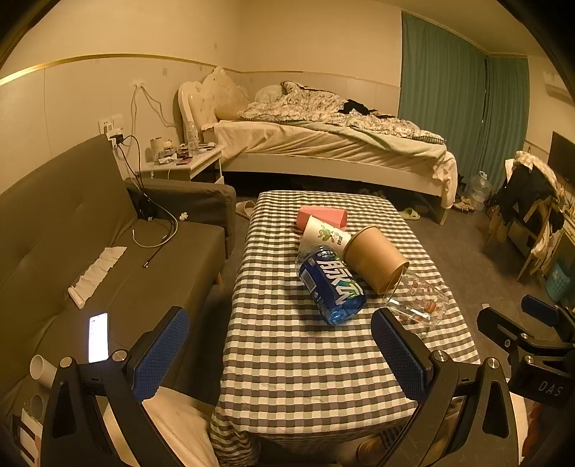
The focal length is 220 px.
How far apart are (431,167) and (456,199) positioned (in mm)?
1095

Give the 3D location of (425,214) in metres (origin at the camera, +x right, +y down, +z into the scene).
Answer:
(1.274, -0.278, 1.612)

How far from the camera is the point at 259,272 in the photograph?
14.57 inches

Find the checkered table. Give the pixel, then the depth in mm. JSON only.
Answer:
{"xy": [306, 366], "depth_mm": 244}

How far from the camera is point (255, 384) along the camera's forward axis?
0.728 ft

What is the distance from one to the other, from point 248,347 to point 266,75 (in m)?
2.971

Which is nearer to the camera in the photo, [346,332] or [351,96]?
[346,332]

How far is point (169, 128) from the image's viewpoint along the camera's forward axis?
121.3 cm

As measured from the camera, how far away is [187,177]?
1.004 meters

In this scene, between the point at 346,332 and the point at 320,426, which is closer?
the point at 320,426

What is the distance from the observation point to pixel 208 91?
1.423 metres

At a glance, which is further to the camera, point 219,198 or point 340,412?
point 219,198

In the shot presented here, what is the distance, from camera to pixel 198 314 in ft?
2.097

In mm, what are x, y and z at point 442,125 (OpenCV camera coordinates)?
(2319, -1719, 2140)

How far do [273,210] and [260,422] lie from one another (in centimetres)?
44.3

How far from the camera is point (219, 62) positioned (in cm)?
160.3

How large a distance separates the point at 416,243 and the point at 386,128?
1226 millimetres

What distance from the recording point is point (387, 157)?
129.6 centimetres
